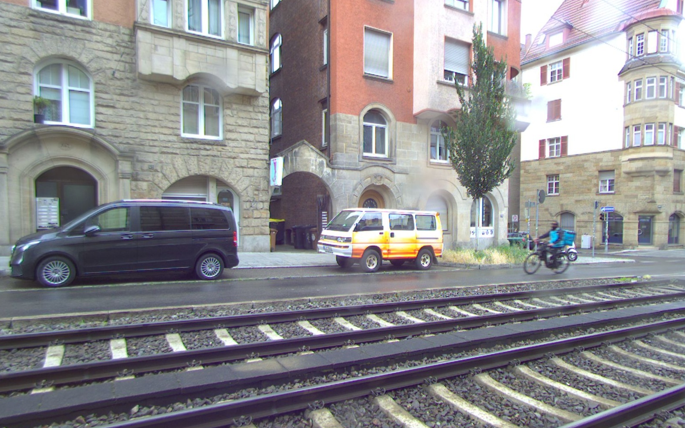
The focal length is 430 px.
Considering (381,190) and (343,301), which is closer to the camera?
(343,301)

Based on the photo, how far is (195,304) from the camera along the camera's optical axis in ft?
33.7

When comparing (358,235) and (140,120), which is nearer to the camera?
(358,235)

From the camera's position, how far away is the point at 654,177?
105ft

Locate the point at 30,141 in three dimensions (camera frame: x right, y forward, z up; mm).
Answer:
(-9181, 12677, 2039)

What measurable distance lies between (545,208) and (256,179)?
31.5m

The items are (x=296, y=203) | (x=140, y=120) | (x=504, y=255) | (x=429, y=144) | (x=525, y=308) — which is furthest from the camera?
(x=429, y=144)

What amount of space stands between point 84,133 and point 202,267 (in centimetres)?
625

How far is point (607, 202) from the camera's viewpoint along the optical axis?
98.9 ft

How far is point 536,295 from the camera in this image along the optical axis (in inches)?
389

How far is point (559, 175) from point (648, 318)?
3386 centimetres

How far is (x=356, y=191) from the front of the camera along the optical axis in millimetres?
18382

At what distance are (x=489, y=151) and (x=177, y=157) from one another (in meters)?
11.4

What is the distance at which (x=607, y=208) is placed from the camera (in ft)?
99.1

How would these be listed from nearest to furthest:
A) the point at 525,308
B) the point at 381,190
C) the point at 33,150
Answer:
the point at 525,308
the point at 33,150
the point at 381,190

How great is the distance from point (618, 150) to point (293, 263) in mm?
31147

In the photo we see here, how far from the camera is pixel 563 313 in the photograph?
22.9 ft

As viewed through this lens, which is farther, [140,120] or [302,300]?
[140,120]

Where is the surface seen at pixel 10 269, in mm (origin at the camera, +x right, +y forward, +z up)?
(-6835, 8769, -1106)

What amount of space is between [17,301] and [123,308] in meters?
2.60

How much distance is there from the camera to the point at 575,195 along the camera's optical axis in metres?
36.5

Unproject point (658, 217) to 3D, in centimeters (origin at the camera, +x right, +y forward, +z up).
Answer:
(2409, 3226, -28)

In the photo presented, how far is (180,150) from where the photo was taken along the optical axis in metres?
14.8
